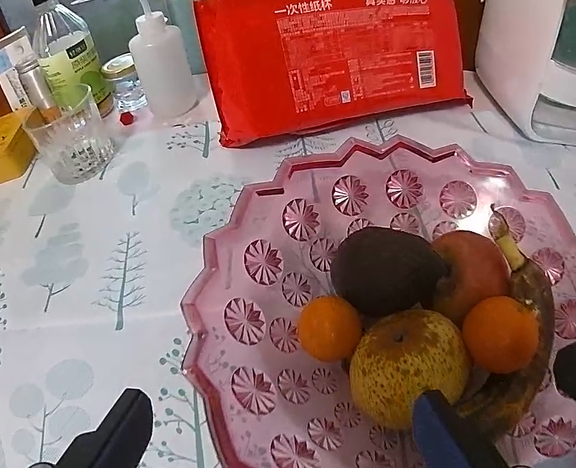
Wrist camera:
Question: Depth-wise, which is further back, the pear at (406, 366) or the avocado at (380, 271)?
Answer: avocado

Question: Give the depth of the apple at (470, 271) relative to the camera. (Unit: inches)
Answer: 8.6

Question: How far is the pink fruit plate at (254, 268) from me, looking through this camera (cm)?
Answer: 24.2

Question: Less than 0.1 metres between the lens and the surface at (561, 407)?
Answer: nope

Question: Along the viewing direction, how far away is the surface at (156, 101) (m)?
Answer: 0.423

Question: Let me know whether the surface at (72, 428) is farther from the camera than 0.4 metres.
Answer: nope

